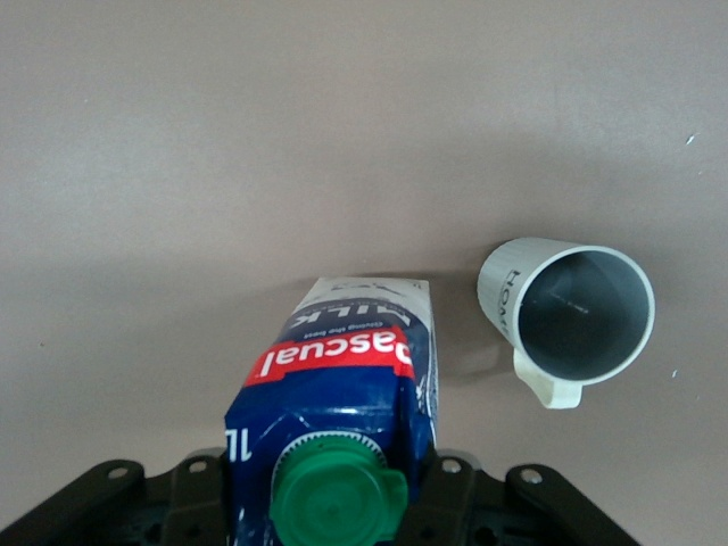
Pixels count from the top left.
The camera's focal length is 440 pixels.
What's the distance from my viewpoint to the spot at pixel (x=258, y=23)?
314 millimeters
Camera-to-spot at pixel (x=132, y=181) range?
332 millimeters
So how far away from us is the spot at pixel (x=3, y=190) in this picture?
334 millimeters
